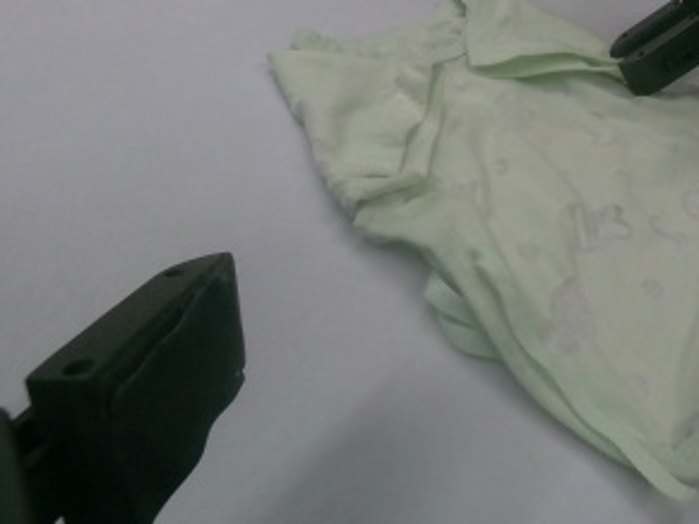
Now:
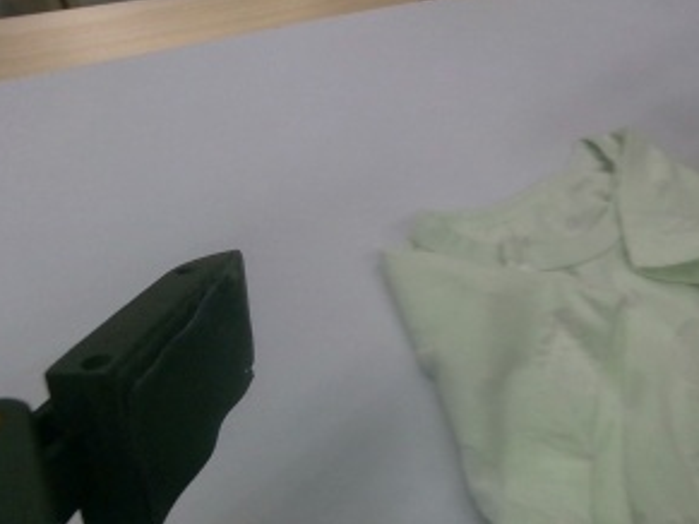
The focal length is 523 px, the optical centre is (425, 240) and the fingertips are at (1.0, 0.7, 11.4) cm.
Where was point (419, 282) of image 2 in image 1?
[294, 65]
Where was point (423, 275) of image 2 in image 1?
[298, 61]
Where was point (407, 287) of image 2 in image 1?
[285, 70]
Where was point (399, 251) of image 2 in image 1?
[281, 50]
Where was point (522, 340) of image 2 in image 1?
[369, 96]
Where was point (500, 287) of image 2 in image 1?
[354, 63]
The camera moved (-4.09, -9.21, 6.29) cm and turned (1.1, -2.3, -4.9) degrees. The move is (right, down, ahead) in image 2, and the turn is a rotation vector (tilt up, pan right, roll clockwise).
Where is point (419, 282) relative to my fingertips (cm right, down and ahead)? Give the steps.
Match in image 1: (294, 65)
Lens distortion: small
With the camera's turn undone = (294, 65) rotated by (-1.1, 2.3, 4.9) degrees = (332, 68)
Shift in y = 68 − 282 = -214 px
Pixels from centre = 68 − 240 = -172 px
Depth = (focal length × move down − pixels from centre × move ahead) ÷ shift = (523 × (-9.21) − (-172) × 6.29) ÷ (-214) = (-4816.83 − (-1081.88)) ÷ (-214) = -3734.95 ÷ (-214) = 17.5 cm
Right of the camera = (x − centre x) × depth ÷ focal length = (419 − 425) × 17.5 ÷ 523 = -0.2 cm
Down from the camera = (y − centre y) × depth ÷ focal length = (282 − 240) × 17.5 ÷ 523 = 1.4 cm
From the fingertips = (right, down, depth) − fingertips = (-0.2, 1.4, 17.5) − (1.0, 0.7, 11.4) = (-1.2, 0.7, 6.1) cm
Between the fingers? no
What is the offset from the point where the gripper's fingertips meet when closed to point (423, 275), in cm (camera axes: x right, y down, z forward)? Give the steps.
Match in image 1: (298, 61)
Lens distortion: small
With the camera's turn undone = (298, 61) rotated by (-1.1, 2.3, 4.9) degrees = (336, 64)
Shift in y = 64 − 275 = -211 px
Pixels from centre = 64 − 240 = -176 px
Depth = (focal length × move down − pixels from centre × move ahead) ÷ shift = (523 × (-9.21) − (-176) × 6.29) ÷ (-211) = (-4816.83 − (-1107.04)) ÷ (-211) = -3709.79 ÷ (-211) = 17.6 cm
Right of the camera = (x − centre x) × depth ÷ focal length = (423 − 425) × 17.6 ÷ 523 = -0.1 cm
Down from the camera = (y − centre y) × depth ÷ focal length = (275 − 240) × 17.6 ÷ 523 = 1.2 cm
From the fingertips = (right, down, depth) − fingertips = (-0.1, 1.2, 17.6) − (1.0, 0.7, 11.4) = (-1.1, 0.5, 6.2) cm
Between the fingers? no
